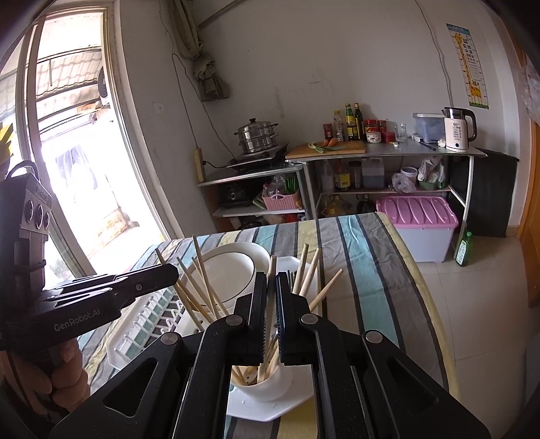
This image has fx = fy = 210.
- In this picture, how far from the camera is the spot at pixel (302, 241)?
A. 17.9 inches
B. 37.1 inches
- A.
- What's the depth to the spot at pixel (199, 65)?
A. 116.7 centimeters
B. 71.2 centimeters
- A.
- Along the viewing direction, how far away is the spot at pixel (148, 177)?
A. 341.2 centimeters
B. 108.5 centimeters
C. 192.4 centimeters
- B.
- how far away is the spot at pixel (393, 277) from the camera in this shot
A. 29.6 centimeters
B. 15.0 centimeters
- A.
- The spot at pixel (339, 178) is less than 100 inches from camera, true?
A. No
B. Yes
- B.
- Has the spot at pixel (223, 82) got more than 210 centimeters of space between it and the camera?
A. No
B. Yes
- A.
